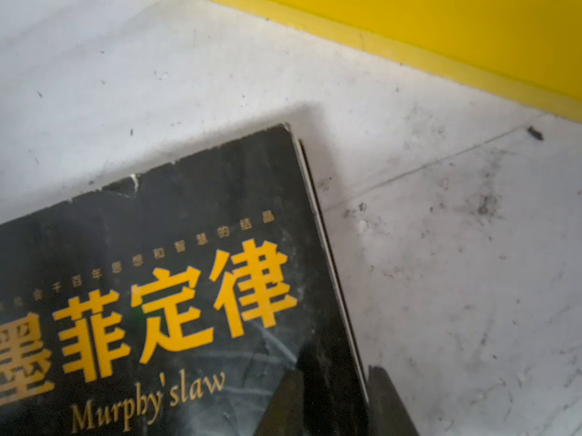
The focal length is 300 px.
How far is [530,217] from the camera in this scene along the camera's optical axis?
0.097 meters

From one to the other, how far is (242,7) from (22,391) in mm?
157

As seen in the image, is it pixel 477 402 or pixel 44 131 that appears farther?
pixel 44 131

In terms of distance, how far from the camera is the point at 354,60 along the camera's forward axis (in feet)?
0.380

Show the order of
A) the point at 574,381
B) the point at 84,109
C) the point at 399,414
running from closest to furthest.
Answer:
the point at 399,414 < the point at 574,381 < the point at 84,109

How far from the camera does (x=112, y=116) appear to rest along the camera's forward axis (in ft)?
0.463

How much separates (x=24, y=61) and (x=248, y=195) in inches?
5.17

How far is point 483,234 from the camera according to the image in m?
0.100

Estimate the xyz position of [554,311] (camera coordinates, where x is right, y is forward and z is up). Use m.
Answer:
(0.090, 0.093, -0.030)

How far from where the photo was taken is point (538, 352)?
0.308 ft

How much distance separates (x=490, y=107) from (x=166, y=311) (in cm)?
13.2

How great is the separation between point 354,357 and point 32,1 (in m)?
0.203

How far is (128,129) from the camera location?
13.9 cm

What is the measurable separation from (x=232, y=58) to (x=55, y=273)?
100 millimetres

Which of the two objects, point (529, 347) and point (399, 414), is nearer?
point (399, 414)

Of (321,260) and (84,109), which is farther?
(84,109)

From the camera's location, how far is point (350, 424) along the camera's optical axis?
0.093 meters

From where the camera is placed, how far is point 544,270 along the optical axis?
0.311ft

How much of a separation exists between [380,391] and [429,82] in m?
0.100

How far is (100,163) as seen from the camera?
14.1cm

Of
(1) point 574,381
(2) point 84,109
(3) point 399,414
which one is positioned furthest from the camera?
(2) point 84,109

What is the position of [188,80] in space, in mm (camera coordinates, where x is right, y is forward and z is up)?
(-42, 133, 54)

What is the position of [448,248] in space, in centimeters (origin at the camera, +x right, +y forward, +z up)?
(5.7, 10.3, -1.0)
